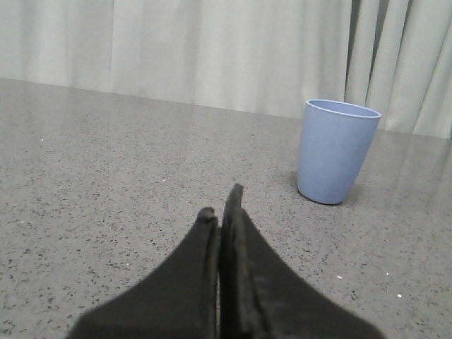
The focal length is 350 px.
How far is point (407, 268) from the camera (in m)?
0.295
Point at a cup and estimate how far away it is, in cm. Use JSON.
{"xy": [337, 130], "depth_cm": 34.9}
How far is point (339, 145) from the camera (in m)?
0.355
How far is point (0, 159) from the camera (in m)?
0.382
